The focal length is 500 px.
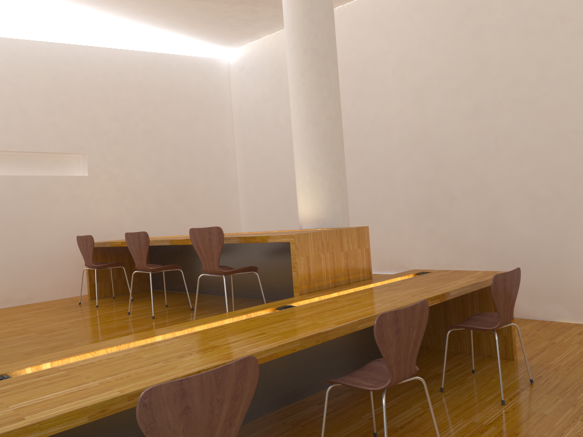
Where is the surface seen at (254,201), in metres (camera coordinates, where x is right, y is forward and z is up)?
(-0.54, 7.25, 0.25)

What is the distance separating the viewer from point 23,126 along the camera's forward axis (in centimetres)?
546

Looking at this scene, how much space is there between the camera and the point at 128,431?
2.24 meters

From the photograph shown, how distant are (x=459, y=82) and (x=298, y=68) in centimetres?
182

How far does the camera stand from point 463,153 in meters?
4.97

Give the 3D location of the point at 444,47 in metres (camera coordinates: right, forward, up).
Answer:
(1.54, 5.05, 1.71)

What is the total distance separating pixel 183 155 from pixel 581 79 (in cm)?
471

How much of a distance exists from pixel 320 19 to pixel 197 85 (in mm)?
3394

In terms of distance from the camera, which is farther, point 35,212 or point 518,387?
point 35,212

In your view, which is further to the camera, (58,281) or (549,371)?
(58,281)

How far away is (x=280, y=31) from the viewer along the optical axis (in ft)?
21.9

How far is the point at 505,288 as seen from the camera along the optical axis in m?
2.80

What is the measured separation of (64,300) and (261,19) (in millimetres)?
4025

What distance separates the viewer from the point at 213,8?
5.83m

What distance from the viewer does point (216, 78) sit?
7313mm

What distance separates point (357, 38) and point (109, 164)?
3.30 meters

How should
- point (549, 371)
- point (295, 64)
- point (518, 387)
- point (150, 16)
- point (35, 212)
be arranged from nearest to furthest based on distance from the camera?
point (518, 387)
point (549, 371)
point (295, 64)
point (35, 212)
point (150, 16)

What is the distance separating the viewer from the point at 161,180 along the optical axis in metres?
6.61

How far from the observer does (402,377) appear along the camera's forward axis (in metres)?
2.05

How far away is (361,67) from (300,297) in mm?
3614

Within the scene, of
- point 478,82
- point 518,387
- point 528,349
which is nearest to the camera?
point 518,387

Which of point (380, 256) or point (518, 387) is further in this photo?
point (380, 256)

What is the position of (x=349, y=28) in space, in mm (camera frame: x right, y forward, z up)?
(679, 5877, 2210)
